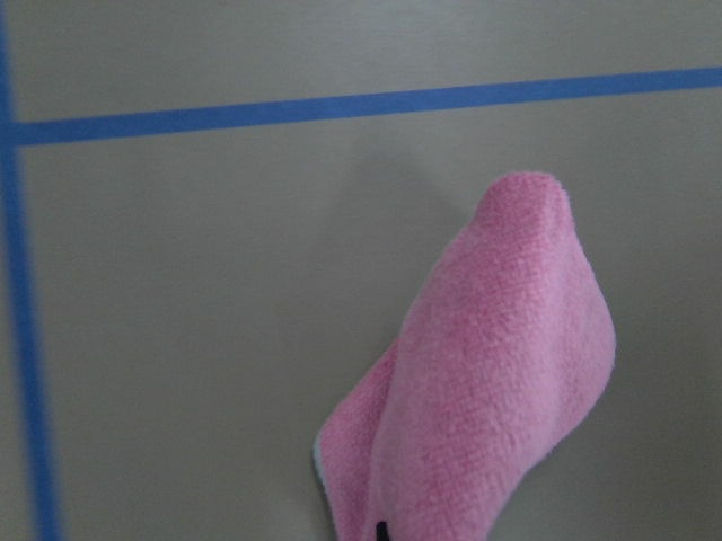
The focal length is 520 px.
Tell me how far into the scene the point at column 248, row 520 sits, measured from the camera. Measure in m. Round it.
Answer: Depth: 0.21 metres.
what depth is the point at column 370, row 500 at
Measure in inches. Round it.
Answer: 7 inches or so.
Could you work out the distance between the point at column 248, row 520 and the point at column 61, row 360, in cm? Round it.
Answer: Around 10 centimetres.
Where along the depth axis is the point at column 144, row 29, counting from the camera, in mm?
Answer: Maybe 222 millimetres.
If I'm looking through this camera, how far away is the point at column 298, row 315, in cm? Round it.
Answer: About 22 centimetres.
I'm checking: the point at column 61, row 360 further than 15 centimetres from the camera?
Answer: yes
